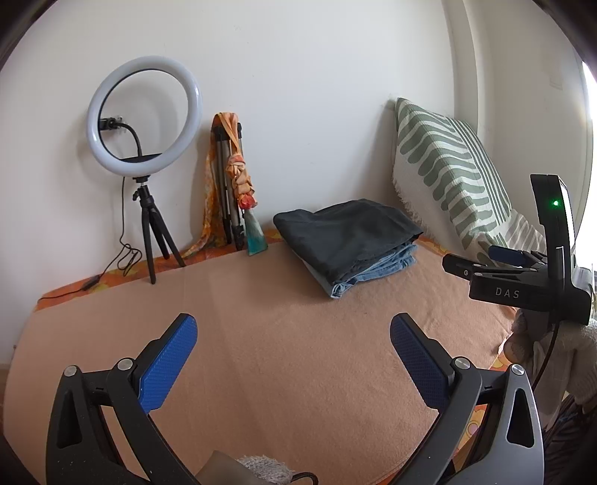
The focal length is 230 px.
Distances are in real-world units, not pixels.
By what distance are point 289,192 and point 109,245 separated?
0.499m

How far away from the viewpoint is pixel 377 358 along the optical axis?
0.914ft

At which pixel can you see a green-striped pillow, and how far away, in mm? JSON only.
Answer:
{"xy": [448, 179], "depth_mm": 537}

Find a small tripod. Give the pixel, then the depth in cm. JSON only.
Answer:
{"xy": [145, 202], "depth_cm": 39.1}

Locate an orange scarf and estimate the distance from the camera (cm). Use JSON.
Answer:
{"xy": [243, 187], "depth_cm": 45.8}

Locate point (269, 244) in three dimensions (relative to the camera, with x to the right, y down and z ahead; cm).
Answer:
(-6.2, -1.0, 56.2)

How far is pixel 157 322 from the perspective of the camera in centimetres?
33.8

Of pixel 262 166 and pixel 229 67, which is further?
pixel 262 166

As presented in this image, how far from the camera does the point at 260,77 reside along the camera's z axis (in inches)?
17.25

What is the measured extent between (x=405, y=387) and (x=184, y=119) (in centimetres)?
63.2

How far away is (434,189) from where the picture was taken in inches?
23.14

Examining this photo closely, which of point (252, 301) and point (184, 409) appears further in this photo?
point (252, 301)

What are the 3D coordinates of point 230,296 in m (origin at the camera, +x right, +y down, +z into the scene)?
(-0.116, 0.086, 0.401)

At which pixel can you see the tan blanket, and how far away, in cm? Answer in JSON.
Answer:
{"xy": [284, 354], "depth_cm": 29.4}

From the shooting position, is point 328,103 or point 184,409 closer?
point 184,409

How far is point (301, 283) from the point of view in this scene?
0.429m

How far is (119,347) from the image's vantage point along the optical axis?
11.05 inches

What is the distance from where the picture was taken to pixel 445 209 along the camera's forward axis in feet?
1.893

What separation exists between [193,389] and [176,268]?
1.025 feet

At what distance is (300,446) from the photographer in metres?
0.179
